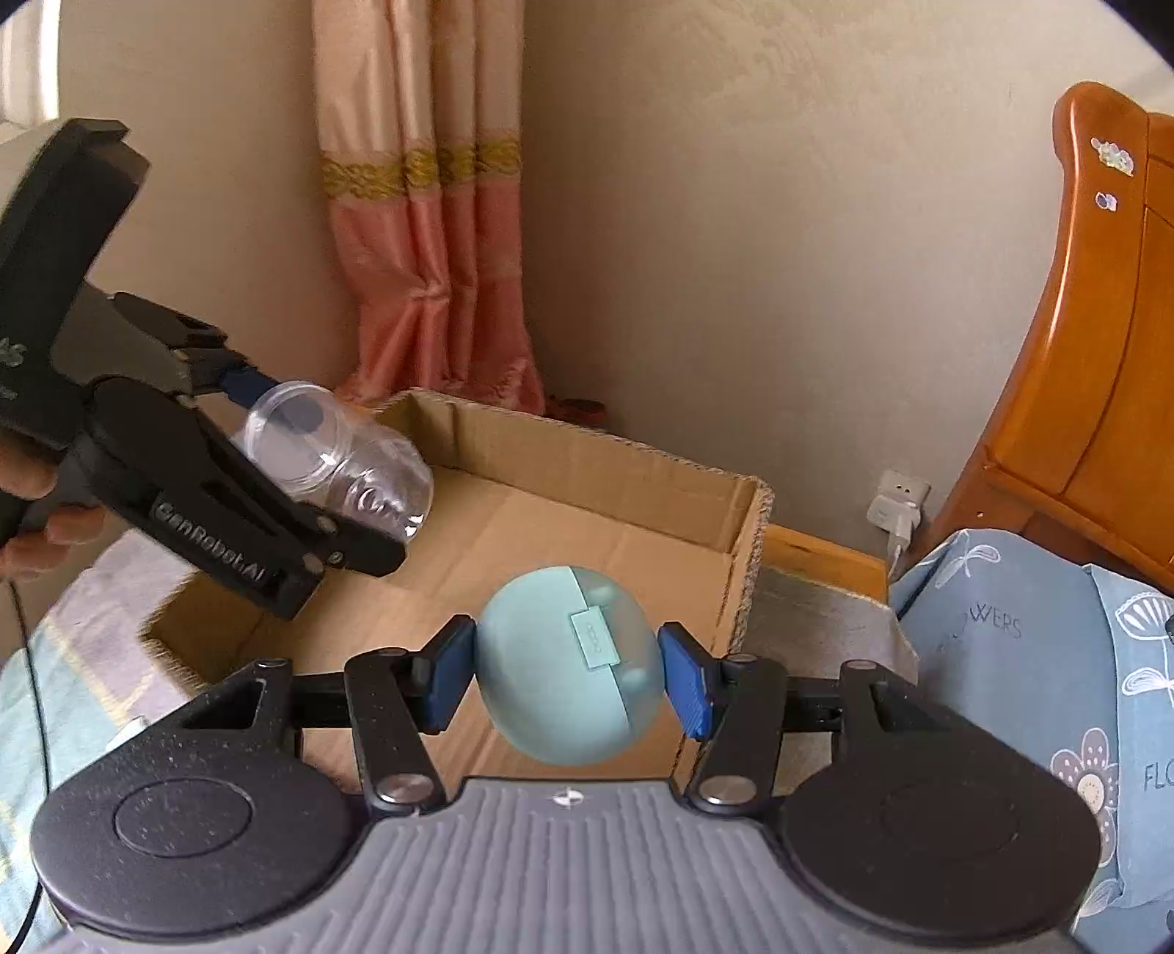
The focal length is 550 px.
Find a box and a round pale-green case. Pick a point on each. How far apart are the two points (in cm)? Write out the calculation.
Box: pixel (573, 478), depth ≈ 36.5 cm
Round pale-green case: pixel (566, 665), depth ≈ 12.2 cm
Gap in the image plane ≈ 5.4 cm
Depth gap = 36.5 - 12.2 = 24.3 cm
Distance = sqrt(gap in the image plane^2 + depth gap^2) = sqrt(5.4^2 + 24.3^2) = 24.9 cm
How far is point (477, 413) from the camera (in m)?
0.36
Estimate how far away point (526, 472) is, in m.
0.38
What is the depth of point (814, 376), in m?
0.78
